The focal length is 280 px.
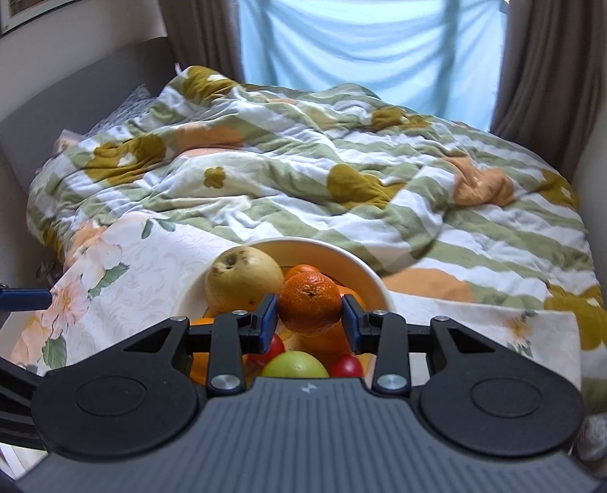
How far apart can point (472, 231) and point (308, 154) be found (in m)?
0.458

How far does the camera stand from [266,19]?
1.142 metres

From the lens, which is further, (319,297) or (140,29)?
(140,29)

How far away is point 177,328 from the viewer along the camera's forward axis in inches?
3.21

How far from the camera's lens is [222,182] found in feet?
2.253

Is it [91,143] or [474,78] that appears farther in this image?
[474,78]

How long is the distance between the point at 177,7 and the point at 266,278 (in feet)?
5.252

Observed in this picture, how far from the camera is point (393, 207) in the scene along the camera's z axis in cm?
52.1

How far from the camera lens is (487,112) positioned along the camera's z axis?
1049 mm

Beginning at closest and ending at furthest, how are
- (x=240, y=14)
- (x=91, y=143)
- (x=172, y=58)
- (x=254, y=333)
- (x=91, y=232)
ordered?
(x=254, y=333), (x=91, y=232), (x=91, y=143), (x=240, y=14), (x=172, y=58)

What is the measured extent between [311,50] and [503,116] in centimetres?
95.5

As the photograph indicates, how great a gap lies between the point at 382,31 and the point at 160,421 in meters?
1.396

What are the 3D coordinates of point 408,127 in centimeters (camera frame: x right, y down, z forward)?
(33.9, -35.3, 85.8)

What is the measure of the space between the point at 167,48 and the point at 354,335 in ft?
5.716

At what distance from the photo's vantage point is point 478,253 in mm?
524

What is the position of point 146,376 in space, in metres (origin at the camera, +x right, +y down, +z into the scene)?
(-0.038, 0.034, 0.053)

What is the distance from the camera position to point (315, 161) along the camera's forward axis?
0.686 meters

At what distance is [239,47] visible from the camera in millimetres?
1180

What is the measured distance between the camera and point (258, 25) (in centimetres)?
118.1

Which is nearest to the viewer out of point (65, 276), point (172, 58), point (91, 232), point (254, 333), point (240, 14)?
point (254, 333)

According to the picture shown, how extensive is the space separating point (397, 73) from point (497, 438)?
1.387 m

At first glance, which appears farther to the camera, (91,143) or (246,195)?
(91,143)

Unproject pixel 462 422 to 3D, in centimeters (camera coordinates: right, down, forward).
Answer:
(3.0, 3.7, 3.9)
